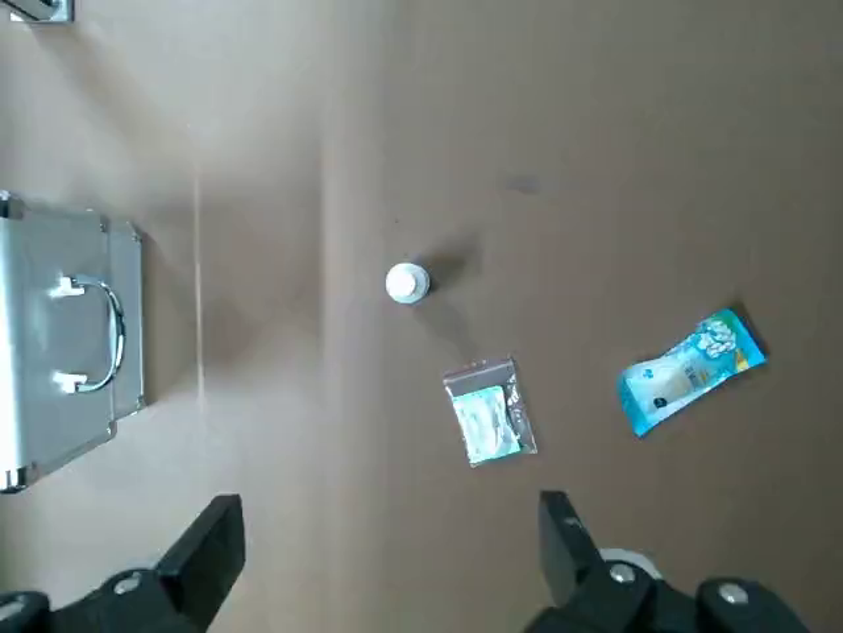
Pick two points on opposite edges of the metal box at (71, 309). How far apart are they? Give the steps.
Physical size ~ 26.5 cm
Endpoints: (71, 212), (71, 459)
Size in the image = 459 - 212 = 247 px
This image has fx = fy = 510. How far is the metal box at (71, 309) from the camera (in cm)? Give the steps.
Depth = focal length * physical size / size in the image = 510 * 26.5 / 247 = 54.7 cm
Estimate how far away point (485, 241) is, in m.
0.633
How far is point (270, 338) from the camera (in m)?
0.668
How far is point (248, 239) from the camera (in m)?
0.660
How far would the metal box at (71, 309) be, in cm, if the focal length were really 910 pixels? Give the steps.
Depth = focal length * physical size / size in the image = 910 * 26.5 / 247 = 97.6 cm
